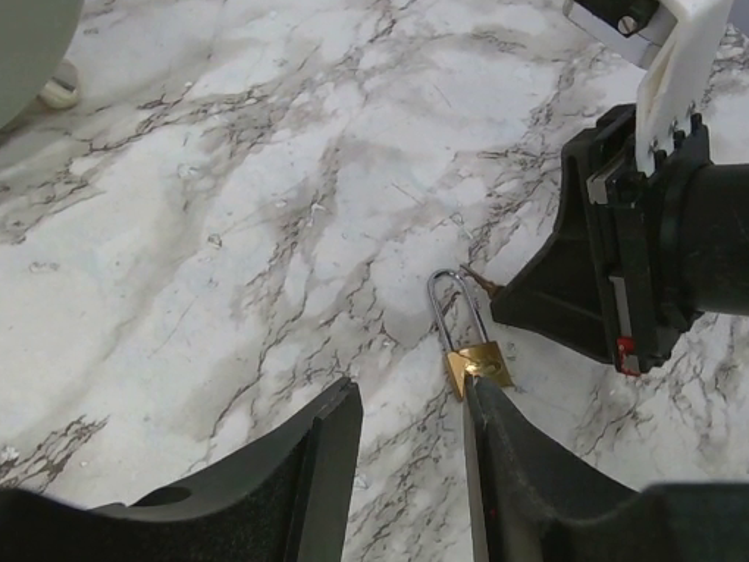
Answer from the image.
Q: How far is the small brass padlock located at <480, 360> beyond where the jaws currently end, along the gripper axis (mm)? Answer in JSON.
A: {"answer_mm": 94}
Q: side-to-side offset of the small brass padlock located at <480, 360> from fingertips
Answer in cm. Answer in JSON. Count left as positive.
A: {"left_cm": -3}
